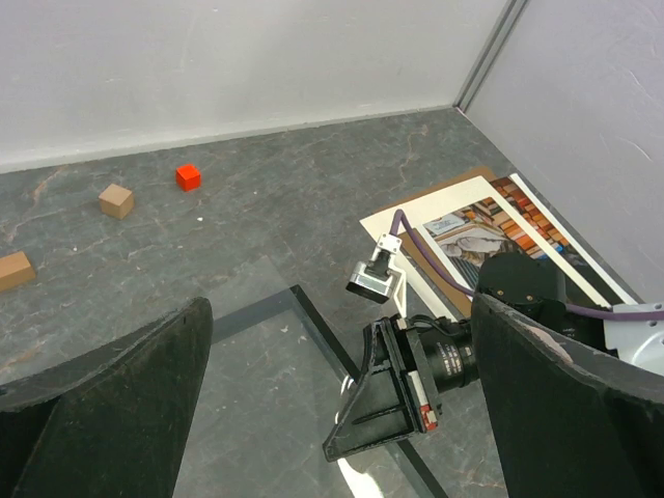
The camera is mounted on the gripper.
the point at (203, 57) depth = 648 mm
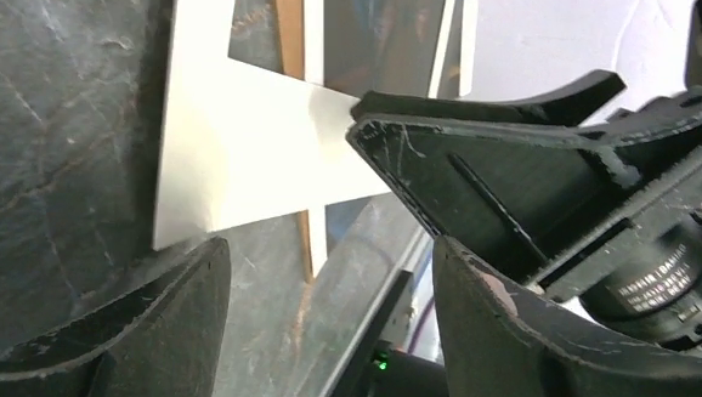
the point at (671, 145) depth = 171 mm
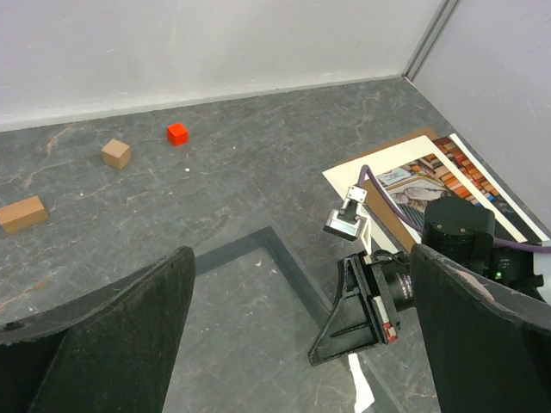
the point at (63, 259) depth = 502 mm
